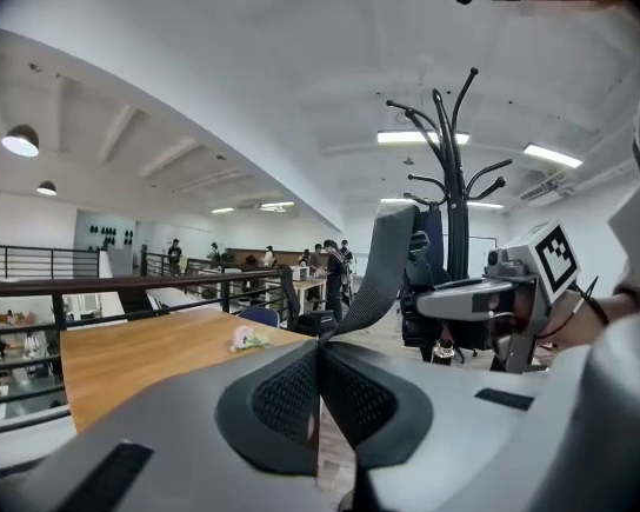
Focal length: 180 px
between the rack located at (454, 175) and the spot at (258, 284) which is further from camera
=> The spot at (258, 284)
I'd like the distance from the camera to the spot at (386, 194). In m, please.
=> 4.98 meters
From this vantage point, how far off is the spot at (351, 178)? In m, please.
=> 4.32 meters
